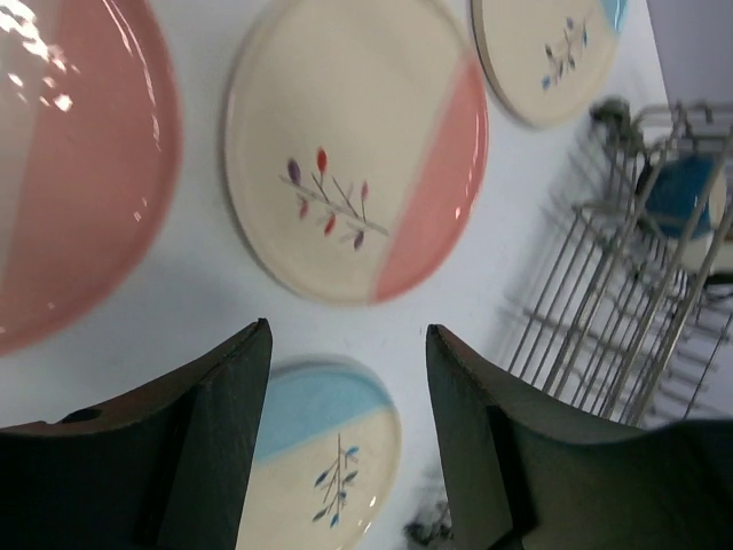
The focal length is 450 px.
Q1. Fingertips: closer than 9 cm to the leaf sprig at column 333, row 207? (Y/N)
A1. N

Q2. Fingertips: closer than 54 cm to the cream-and-blue plate at column 326, row 446? (Y/N)
A2. Y

Q3. Fingertips: closer than 11 cm to the pinker plate at column 70, row 172? (Y/N)
A3. N

